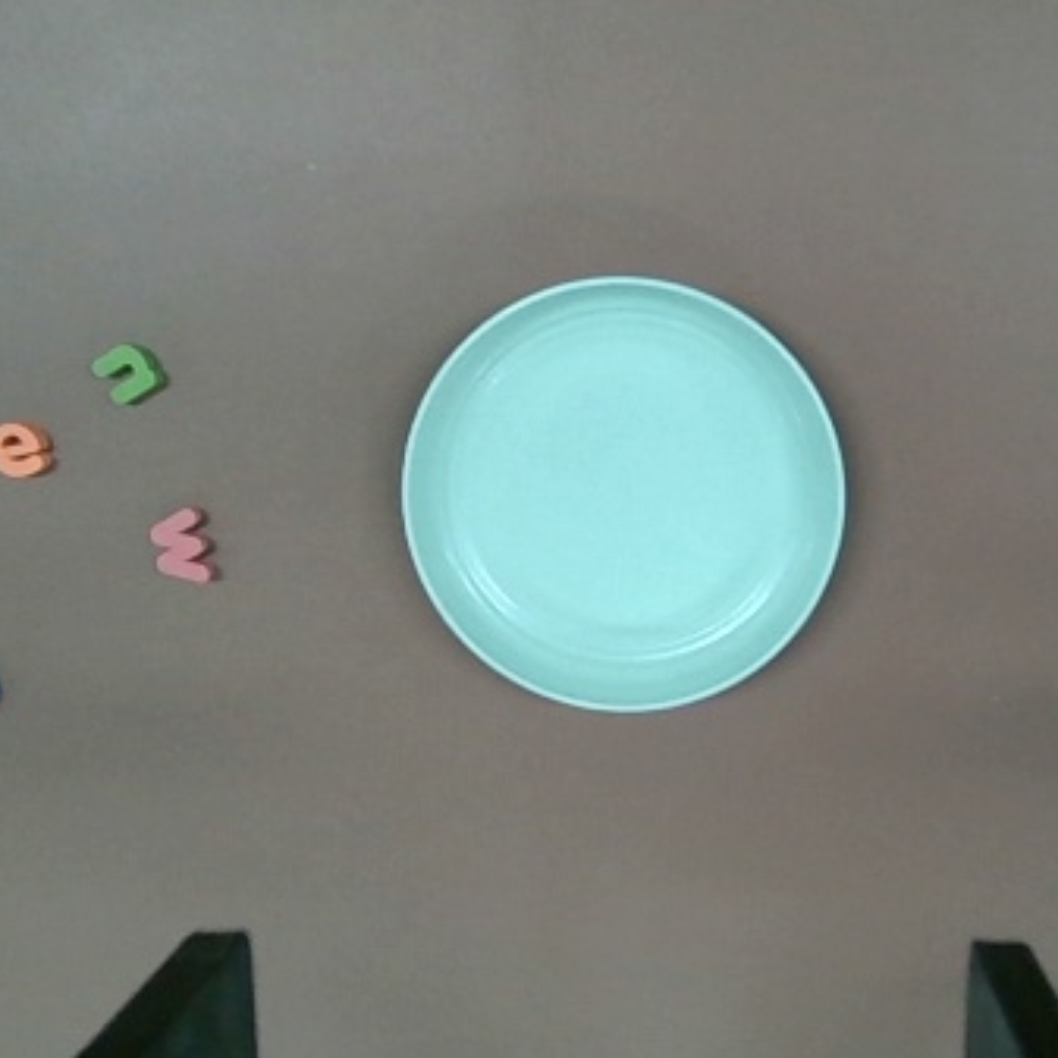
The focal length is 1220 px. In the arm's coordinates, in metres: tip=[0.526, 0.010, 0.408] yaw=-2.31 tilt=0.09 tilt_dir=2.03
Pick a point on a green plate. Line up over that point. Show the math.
Green plate: at (623, 494)
Spot straight below the gripper: (697, 481)
Offset right in the image ≈ -0.034 m
Offset up in the image ≈ -0.007 m
Image right, in the arm's axes = (cos(yaw), sin(yaw)) = (cos(-2.31), sin(-2.31)) = (-0.674, -0.739)
Image up, in the arm's axes = (-sin(yaw), cos(yaw)) = (0.739, -0.674)
Move = offset right * image right + offset up * image up = -0.034 * (-0.674, -0.739) + (-0.007) * (0.739, -0.674) = (0.018, 0.030) m
Goal = tip + move = (0.526, 0.010) + (0.018, 0.030) = (0.544, 0.040) m
Distance to move = sqrt(0.018^2 + 0.030^2) = 0.035 m
Lined up to begin with (within 0.02 m)? 0.035 >= 0.02, so no
